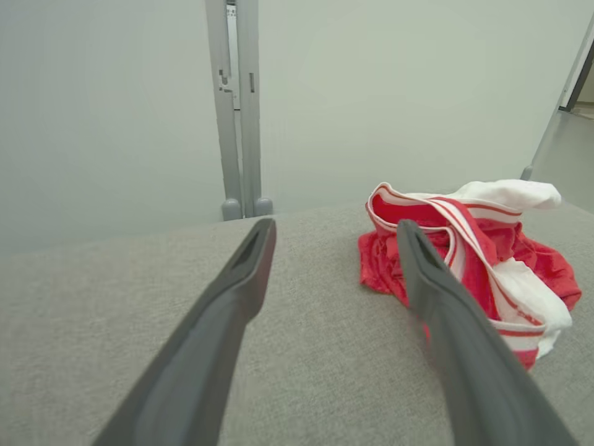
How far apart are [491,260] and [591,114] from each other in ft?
14.265

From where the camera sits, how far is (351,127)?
0.674 meters

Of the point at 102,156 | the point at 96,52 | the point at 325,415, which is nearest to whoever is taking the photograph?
the point at 325,415

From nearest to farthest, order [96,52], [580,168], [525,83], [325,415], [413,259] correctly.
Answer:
[413,259] → [325,415] → [96,52] → [525,83] → [580,168]

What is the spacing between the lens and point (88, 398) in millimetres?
198

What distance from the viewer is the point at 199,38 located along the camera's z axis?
507mm

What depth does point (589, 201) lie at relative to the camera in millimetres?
1360

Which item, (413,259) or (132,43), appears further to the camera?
(132,43)

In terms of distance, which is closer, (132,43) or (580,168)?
(132,43)

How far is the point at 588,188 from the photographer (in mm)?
1474

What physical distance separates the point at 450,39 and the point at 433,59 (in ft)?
0.189

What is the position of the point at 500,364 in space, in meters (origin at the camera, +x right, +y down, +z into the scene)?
(0.040, 0.028, 0.056)

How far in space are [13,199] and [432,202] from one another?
684 mm

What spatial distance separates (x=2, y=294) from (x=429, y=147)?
32.94 inches

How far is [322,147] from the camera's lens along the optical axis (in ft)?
2.230

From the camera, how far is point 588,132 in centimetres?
243.4

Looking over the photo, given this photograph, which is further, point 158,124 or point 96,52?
point 158,124

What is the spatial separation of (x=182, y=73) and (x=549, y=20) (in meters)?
0.907

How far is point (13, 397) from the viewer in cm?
19.8

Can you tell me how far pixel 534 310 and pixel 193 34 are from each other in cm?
59.6

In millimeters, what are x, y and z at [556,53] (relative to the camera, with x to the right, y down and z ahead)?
(730, -479, 742)

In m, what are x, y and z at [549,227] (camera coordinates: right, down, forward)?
(0.362, 0.006, 0.394)

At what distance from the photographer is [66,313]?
0.256m
